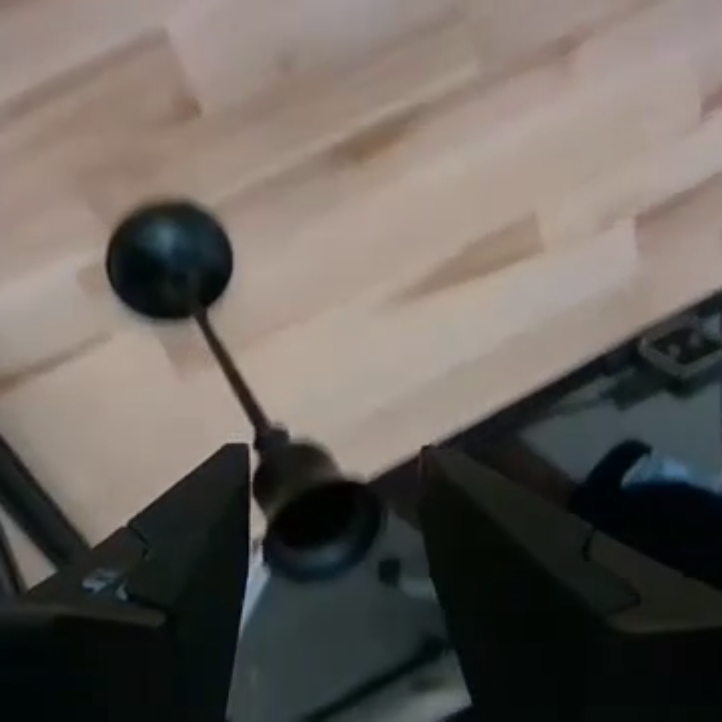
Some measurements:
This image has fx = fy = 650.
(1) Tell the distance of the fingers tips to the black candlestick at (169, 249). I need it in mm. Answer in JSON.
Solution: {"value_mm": 258}
